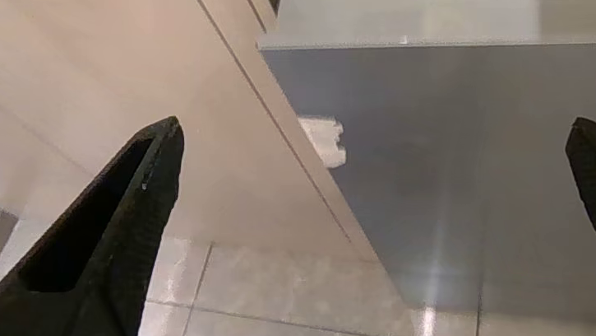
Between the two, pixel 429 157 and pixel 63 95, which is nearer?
pixel 429 157

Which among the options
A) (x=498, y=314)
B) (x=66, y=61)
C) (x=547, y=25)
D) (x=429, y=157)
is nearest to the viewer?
(x=547, y=25)

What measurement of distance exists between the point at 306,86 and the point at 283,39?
0.164ft

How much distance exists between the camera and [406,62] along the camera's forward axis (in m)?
0.371

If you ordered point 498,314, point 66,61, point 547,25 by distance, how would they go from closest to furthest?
point 547,25, point 66,61, point 498,314

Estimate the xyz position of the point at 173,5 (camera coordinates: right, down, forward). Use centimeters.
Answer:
(-12.3, -16.3, 53.4)

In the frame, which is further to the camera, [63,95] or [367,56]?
[63,95]

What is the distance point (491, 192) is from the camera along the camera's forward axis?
52.8 cm

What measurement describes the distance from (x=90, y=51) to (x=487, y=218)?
50.4 centimetres

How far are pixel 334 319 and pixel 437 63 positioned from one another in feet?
2.738

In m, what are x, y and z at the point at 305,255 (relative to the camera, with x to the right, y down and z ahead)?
(0.020, 0.193, 1.186)

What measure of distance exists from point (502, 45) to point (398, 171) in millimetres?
216

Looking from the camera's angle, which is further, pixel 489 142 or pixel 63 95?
pixel 63 95

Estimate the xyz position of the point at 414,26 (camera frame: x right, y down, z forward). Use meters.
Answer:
(0.081, -0.097, 0.357)

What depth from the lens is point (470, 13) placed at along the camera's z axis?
0.348m

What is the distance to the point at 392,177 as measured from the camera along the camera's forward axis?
0.546 metres

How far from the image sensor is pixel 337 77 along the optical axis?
1.327 ft

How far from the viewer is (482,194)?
21.26 inches

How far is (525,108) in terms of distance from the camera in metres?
0.390

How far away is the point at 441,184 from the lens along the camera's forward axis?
0.535 metres

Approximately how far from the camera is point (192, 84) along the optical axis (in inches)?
25.90

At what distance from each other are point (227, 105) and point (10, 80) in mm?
318

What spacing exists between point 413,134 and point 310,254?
29.86 inches
